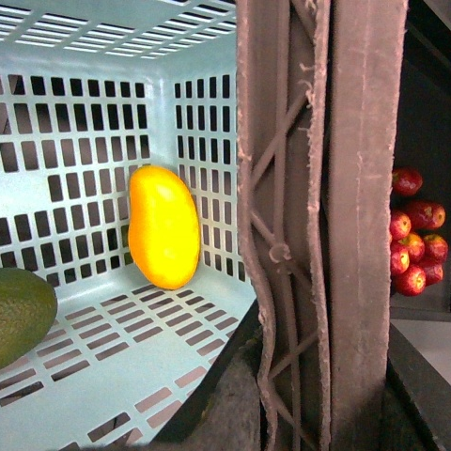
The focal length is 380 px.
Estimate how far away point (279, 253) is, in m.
0.073
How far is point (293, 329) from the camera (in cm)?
7.3
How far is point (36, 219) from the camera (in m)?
0.285
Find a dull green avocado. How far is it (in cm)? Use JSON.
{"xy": [7, 320], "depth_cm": 22.9}
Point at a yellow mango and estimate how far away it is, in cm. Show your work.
Pixel: (164, 226)
Endpoints: (164, 167), (164, 288)
Size in the image = 288 - 167 = 121 px
Actual size ≈ 10.5 cm
Depth = focal length × actual size / size in the image = 380 × 10.5 / 121 = 33.0 cm
